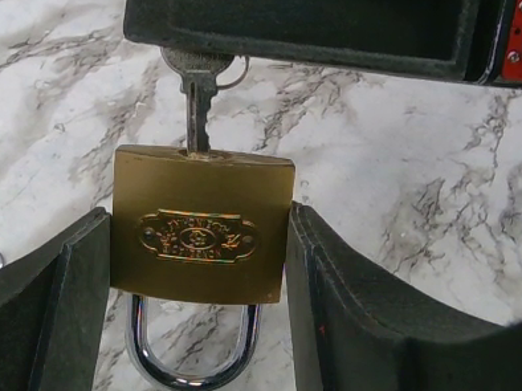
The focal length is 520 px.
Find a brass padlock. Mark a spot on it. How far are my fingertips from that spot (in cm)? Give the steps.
Where the fingertips would meet: at (198, 218), depth ≈ 14.9 cm
Brass padlock: at (199, 219), depth ≈ 13.4 cm
Forward = object depth - fingertip depth = 13.4 - 14.9 = -1.5 cm
Right of the fingertips ≈ 0.1 cm
Down from the fingertips ≈ -0.2 cm
Distance = √(forward² + right² + down²) = √((-1.5)² + 0.1² + (-0.2)²) = 1.5 cm
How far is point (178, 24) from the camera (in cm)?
12.8
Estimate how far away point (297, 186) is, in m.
0.340
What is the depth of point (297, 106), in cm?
38.9
